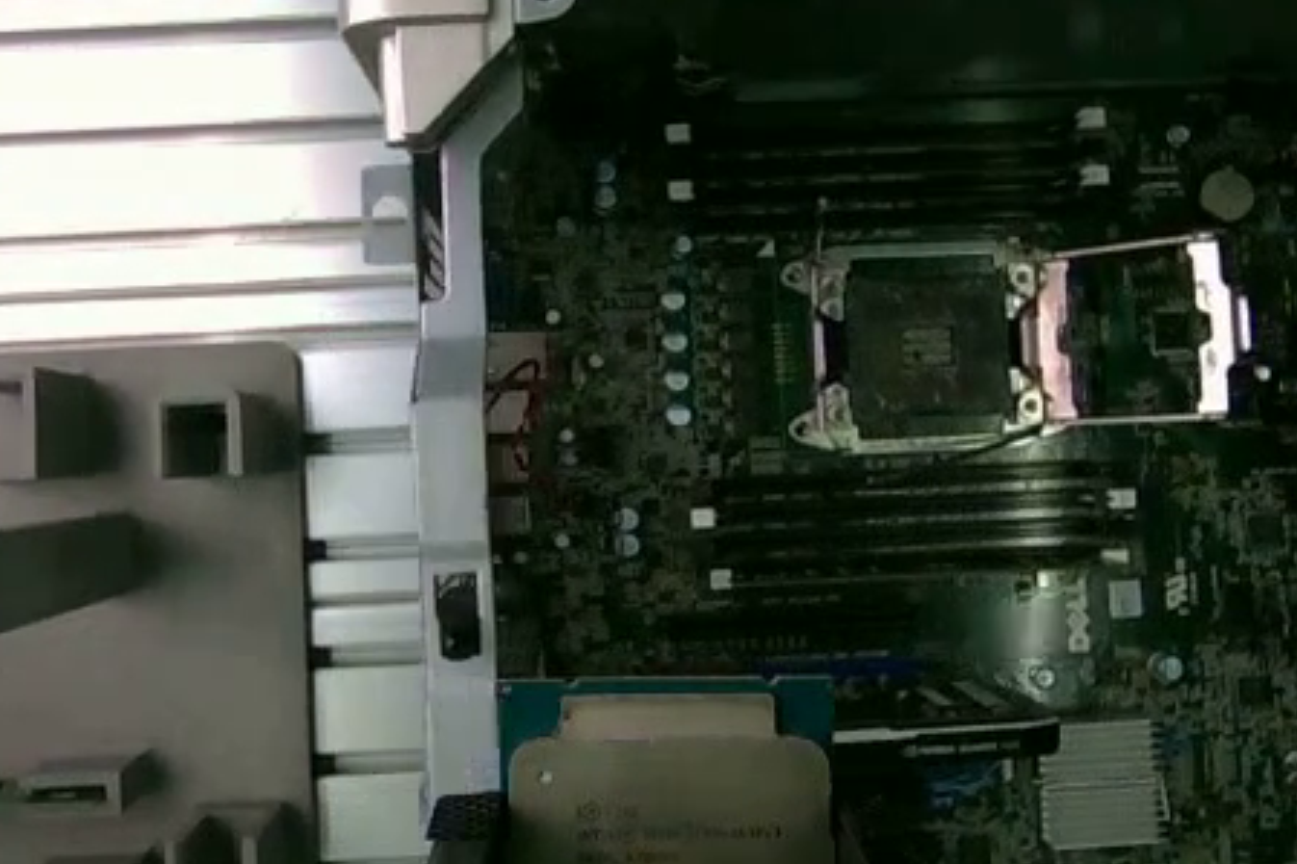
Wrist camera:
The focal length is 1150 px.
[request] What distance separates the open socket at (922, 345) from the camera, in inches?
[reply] 16.3
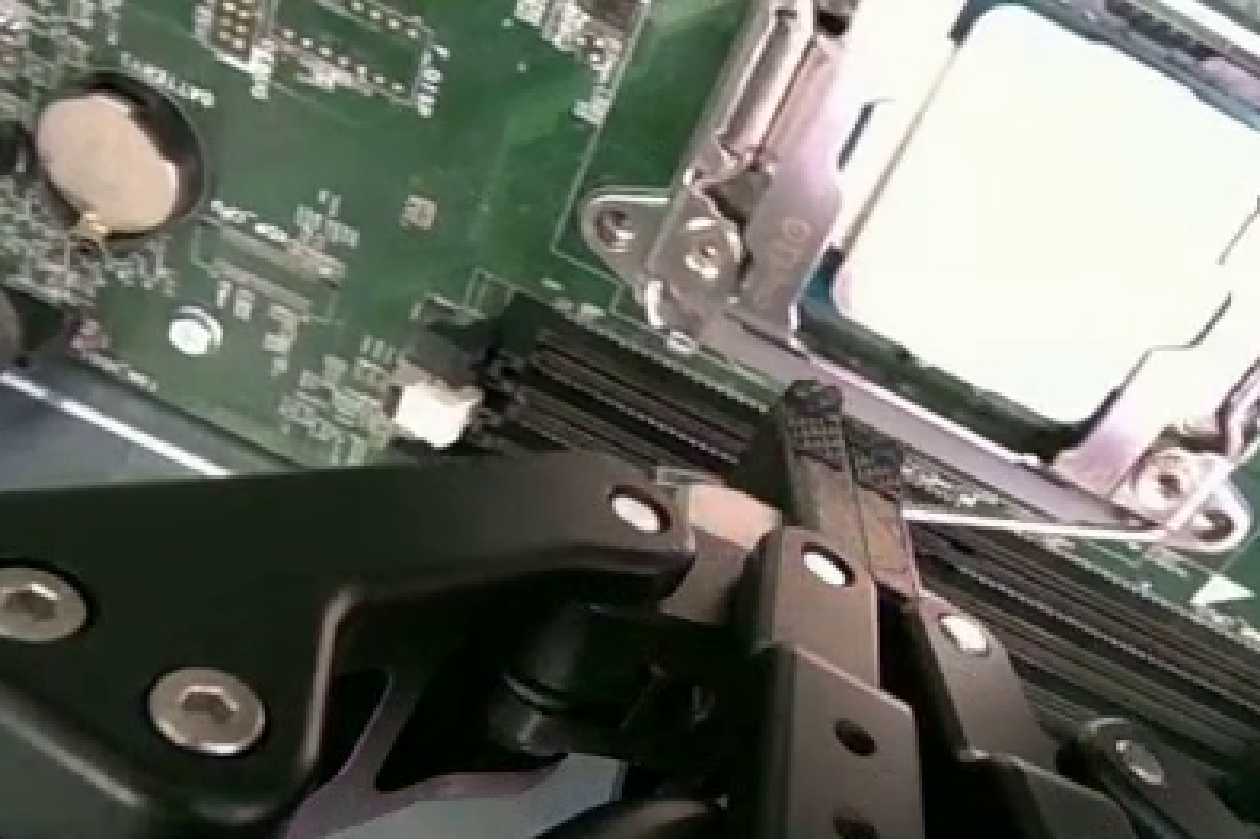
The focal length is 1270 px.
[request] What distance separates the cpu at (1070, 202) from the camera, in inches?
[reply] 5.9
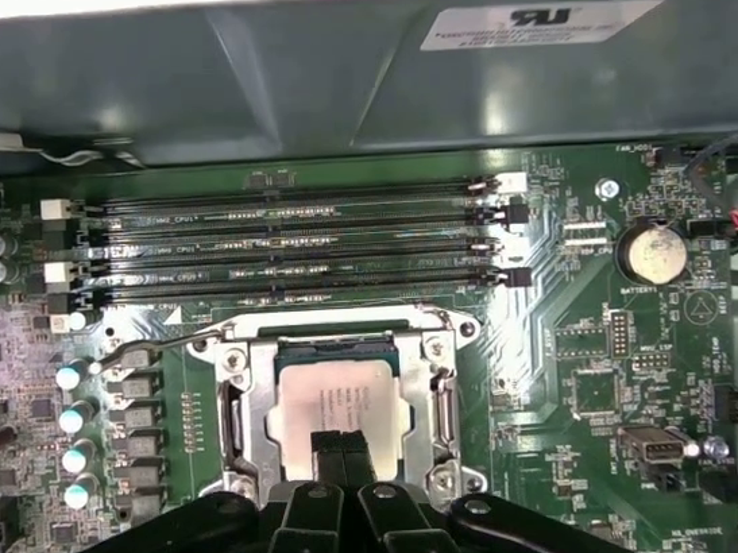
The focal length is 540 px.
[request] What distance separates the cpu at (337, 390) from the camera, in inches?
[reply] 7.1
